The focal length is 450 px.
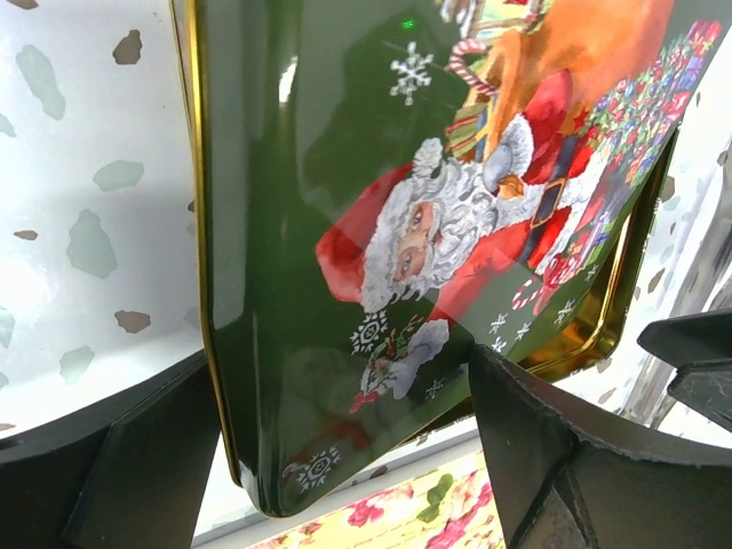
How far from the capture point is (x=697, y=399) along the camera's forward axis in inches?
6.37

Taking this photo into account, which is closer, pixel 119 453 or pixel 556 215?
pixel 119 453

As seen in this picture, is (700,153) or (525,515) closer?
(525,515)

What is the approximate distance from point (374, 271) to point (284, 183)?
0.030m

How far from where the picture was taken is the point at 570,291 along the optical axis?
176mm

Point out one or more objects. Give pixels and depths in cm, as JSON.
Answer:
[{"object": "tray", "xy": [400, 516], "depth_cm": 26.2}]

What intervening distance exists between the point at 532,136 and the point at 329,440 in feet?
0.294

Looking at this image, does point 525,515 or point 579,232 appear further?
point 579,232

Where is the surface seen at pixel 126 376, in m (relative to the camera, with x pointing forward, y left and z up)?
(0.158, 0.088, -0.035)

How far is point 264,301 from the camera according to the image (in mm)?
79

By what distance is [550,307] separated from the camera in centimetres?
17.1

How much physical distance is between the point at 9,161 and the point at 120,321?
0.057 m

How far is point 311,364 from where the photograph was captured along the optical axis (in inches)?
3.70

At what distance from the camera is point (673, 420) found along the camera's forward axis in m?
0.425

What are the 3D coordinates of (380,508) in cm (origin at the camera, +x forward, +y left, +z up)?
(25.1, -0.4, -13.1)

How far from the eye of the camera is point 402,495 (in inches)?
10.11

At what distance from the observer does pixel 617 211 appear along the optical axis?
6.39 inches

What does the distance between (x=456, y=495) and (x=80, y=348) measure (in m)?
0.234
